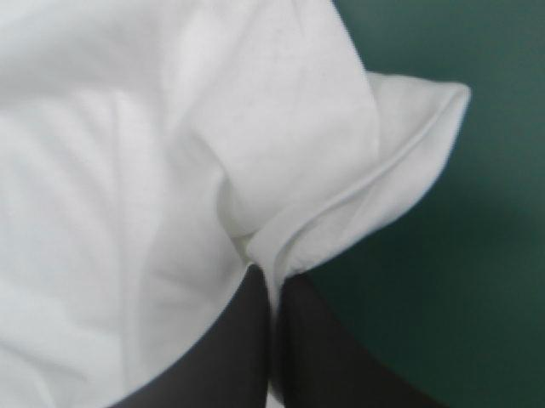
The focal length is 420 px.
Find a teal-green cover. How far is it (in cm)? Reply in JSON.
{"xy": [439, 292], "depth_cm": 14.2}
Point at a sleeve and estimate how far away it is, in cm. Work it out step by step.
Location: (328, 146)
Opposite edges: (212, 86), (404, 211)
Size in pixels = √((404 - 212)² + (211 - 86)²) = 229 px
Physical size ≈ 8.1 cm
Depth = focal length × physical size / size in pixels = 420 × 8.1 / 229 = 14.9 cm
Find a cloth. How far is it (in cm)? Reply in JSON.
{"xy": [188, 140], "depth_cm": 16.1}
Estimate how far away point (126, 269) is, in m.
0.18
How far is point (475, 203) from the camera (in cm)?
13.1
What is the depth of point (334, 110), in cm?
14.1
